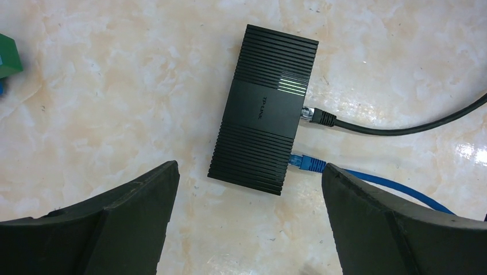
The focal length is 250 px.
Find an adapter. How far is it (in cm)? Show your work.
Position in the image: (276, 58)
Edge pixels: (243, 185), (282, 33)
Size in the image = √((282 - 243)² + (185 - 33)²) = 157 px
True size ≈ 13.7 cm
Depth = focal length · true size / size in the image = 250 · 13.7 / 157 = 21.8 cm
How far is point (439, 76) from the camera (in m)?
0.240
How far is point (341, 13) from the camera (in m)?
0.244
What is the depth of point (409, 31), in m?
0.242
